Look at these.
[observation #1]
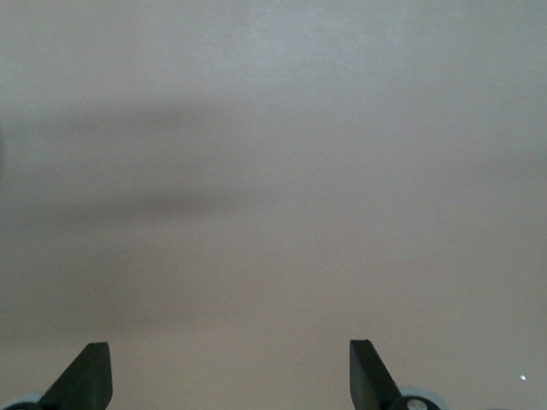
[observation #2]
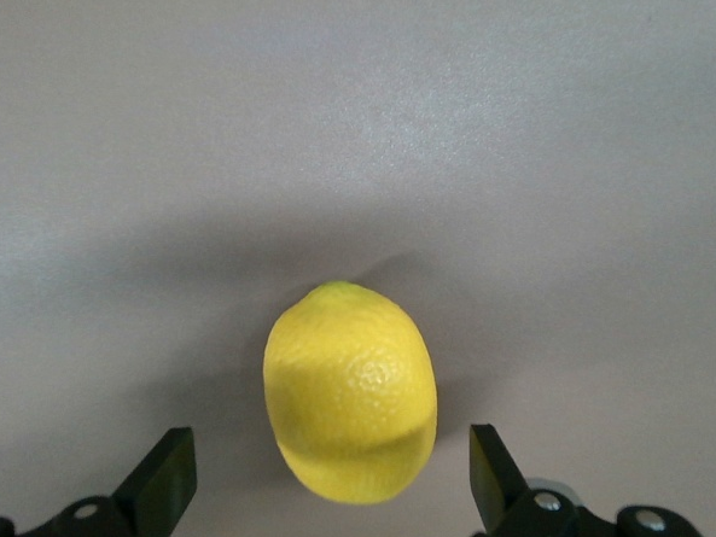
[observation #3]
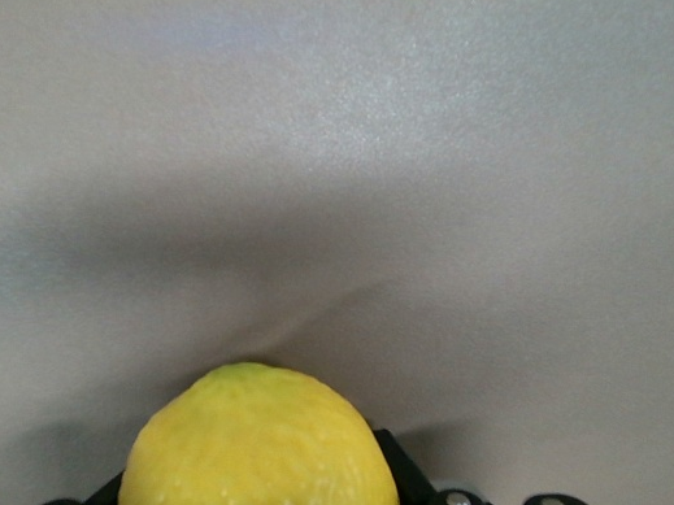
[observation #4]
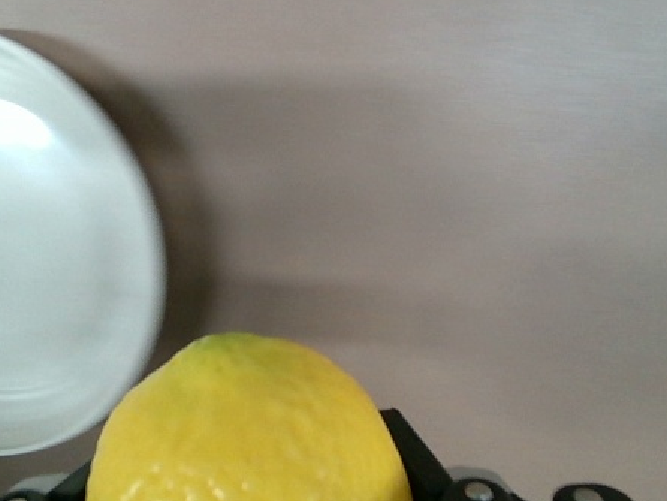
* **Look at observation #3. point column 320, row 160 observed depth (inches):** 5.6
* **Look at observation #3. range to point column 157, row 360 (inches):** 5.8
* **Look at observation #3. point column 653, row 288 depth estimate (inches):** 6.1
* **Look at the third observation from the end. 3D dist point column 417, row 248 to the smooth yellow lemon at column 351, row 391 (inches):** 2.9
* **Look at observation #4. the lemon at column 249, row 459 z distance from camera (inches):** 4.2
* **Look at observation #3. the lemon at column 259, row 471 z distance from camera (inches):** 4.1
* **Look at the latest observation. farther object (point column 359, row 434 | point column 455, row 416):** point column 455, row 416
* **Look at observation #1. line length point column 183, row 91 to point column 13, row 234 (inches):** 11.7
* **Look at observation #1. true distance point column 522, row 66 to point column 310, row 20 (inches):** 11.0
